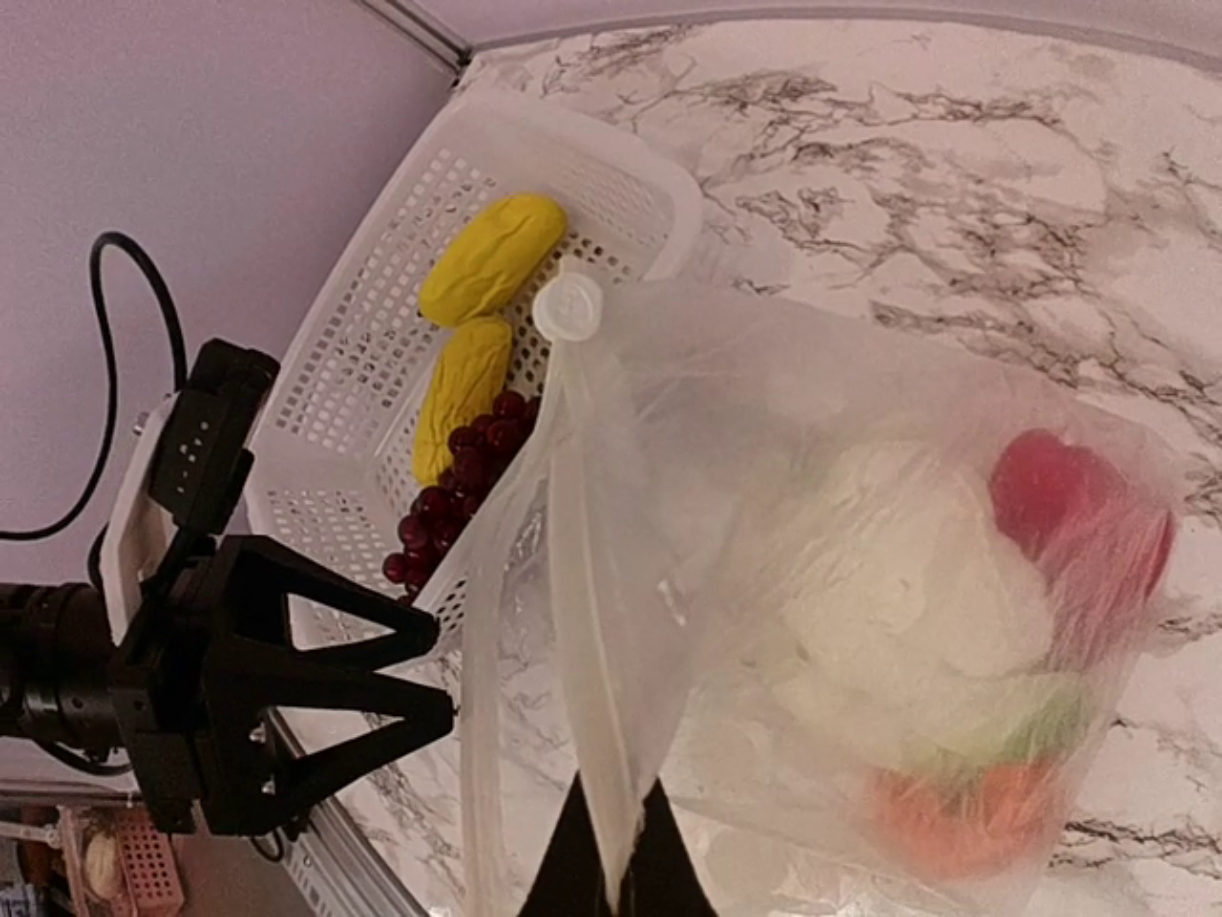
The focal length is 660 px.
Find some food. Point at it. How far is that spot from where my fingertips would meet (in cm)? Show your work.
Where the fingertips would meet: pixel (602, 787), depth ≈ 9.4 cm
Food: pixel (493, 256), depth ≈ 42.6 cm
Ahead = object depth - fingertip depth = 42.6 - 9.4 = 33.2 cm
Right of the fingertips ≈ -6.9 cm
Down from the fingertips ≈ -18.4 cm
Straight-line distance = √(ahead² + right² + down²) = √(33.2² + (-6.9)² + (-18.4)²) = 38.6 cm
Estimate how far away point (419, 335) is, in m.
0.497
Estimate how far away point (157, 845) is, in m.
0.678
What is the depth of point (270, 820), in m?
0.167
